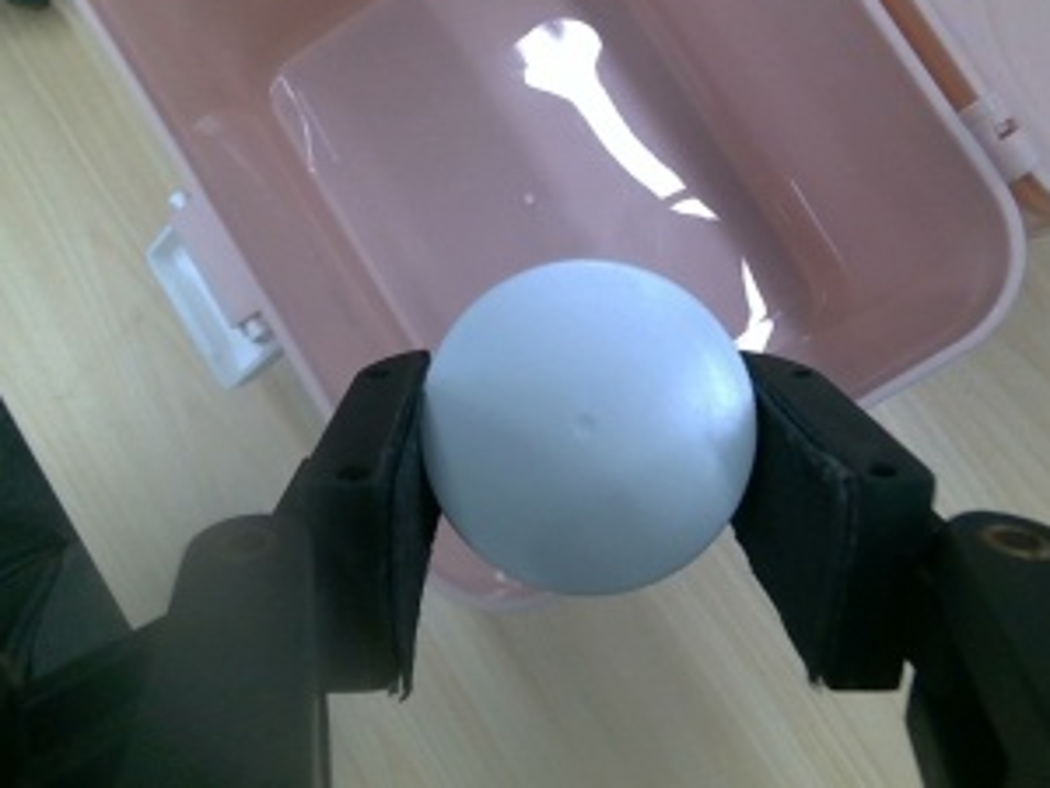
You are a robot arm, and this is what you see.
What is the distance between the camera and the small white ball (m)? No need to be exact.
0.09 m
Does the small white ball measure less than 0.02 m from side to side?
nope
